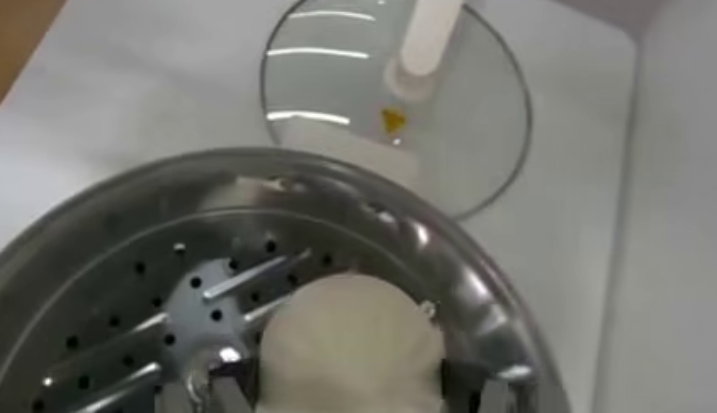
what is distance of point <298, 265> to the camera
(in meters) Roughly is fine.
0.34 m
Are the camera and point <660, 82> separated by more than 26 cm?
yes
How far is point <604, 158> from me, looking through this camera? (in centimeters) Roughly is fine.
60 cm
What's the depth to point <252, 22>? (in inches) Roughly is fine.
23 in
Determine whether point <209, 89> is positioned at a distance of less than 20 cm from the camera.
no
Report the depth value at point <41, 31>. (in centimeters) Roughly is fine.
137 cm
